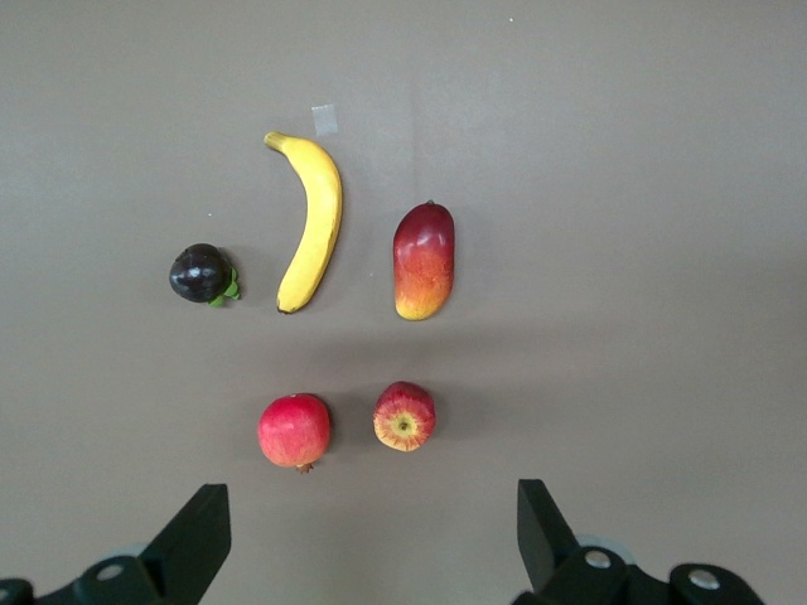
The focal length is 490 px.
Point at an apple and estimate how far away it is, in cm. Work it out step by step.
Pixel: (405, 419)
Edges: (404, 382), (404, 450)
Size in the image = 450 - 382 = 68 px
Real size ≈ 7.2 cm
Depth = focal length · real size / size in the image = 490 · 7.2 / 68 = 51.9 cm
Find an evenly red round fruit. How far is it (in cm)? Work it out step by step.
Pixel: (295, 422)
Edges: (283, 465), (304, 394)
Size in the image = √((304 - 283)² + (465 - 394)²) = 74 px
Real size ≈ 7.8 cm
Depth = focal length · real size / size in the image = 490 · 7.8 / 74 = 51.6 cm
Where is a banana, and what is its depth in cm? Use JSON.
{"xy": [309, 160], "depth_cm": 49.8}
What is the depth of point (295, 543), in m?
0.60
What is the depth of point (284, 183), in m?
0.53
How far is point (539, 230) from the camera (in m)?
0.53
